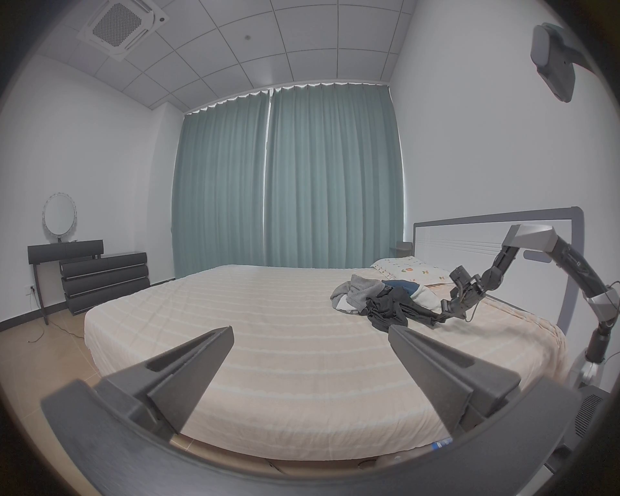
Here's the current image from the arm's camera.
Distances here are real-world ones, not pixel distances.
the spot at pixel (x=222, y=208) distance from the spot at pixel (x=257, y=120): 132.4 centimeters
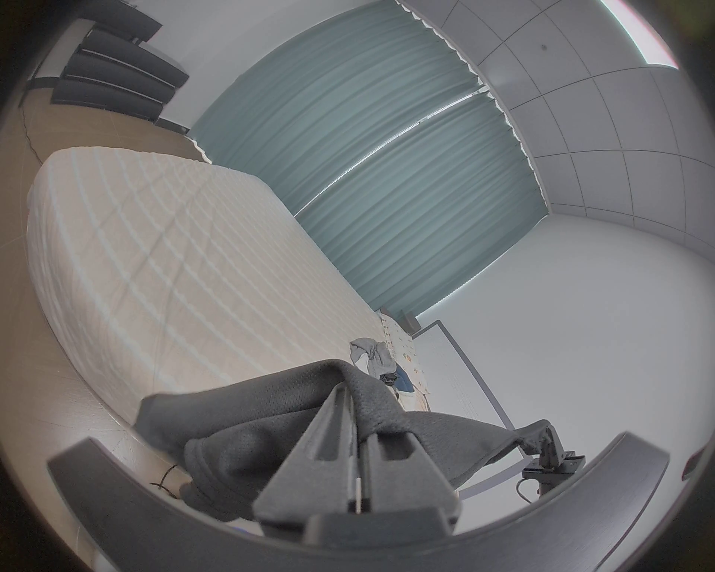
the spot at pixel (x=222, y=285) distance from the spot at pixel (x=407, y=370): 122.4 centimeters
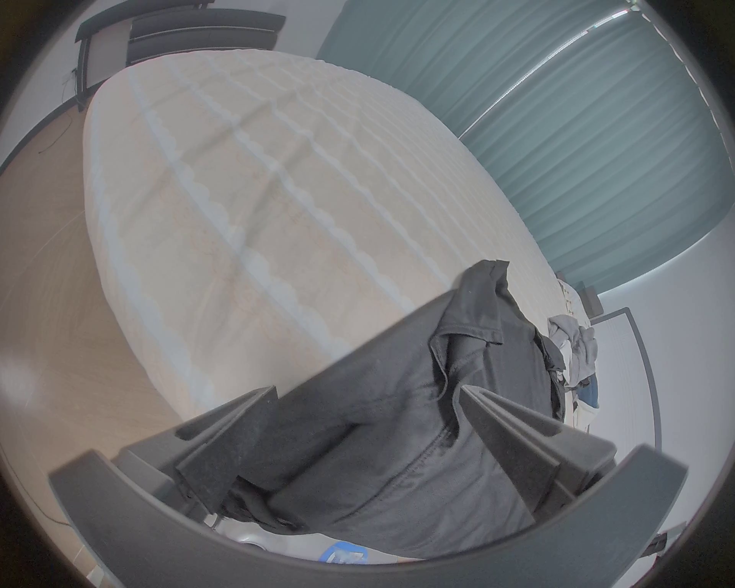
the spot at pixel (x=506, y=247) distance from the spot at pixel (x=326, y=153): 49.1 centimeters
